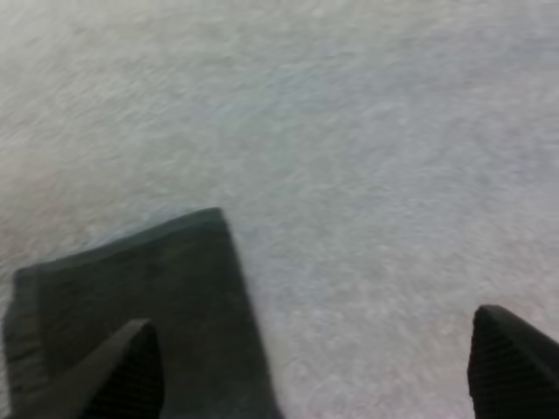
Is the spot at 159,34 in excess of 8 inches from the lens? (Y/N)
Y
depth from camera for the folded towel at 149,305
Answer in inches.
13.1
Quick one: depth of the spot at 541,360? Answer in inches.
3.0
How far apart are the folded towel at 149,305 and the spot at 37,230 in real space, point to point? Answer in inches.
3.7
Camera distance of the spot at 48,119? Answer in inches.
14.8
